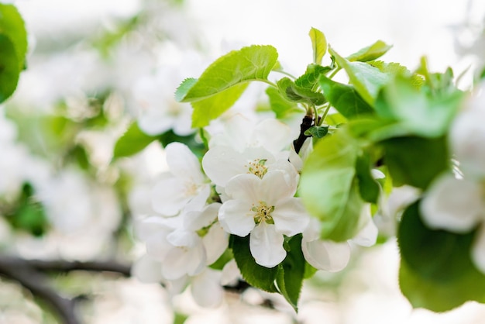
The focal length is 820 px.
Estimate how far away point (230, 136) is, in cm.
40.4
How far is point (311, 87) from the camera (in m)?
0.371
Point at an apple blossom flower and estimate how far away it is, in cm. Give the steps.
Position in the image: (263, 213)
Edges: (248, 174), (281, 260)
Size in pixels = √((281 - 248)² + (260 - 174)²) = 92 px
Physical size ≈ 4.1 cm
Depth = focal length × physical size / size in pixels = 820 × 4.1 / 92 = 36.5 cm
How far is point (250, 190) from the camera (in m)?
0.361
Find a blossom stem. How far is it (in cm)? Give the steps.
Position in the image: (302, 135)
Edges: (296, 152), (309, 116)
Size in pixels = √((309 - 296)² + (152 - 116)²) = 38 px
Physical size ≈ 1.7 cm
Depth = focal length × physical size / size in pixels = 820 × 1.7 / 38 = 36.7 cm
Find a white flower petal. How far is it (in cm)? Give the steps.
Position in the image: (452, 205)
Edges: (421, 210), (481, 199)
Size in pixels = √((481 - 421)² + (210 - 199)²) = 61 px
Physical size ≈ 2.1 cm
Depth = focal length × physical size / size in pixels = 820 × 2.1 / 61 = 28.2 cm
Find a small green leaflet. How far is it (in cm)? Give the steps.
Position in the image: (333, 186)
Edges: (329, 136), (338, 241)
Size in pixels = √((338 - 329)² + (241 - 136)²) = 105 px
Physical size ≈ 3.9 cm
Depth = focal length × physical size / size in pixels = 820 × 3.9 / 105 = 30.5 cm
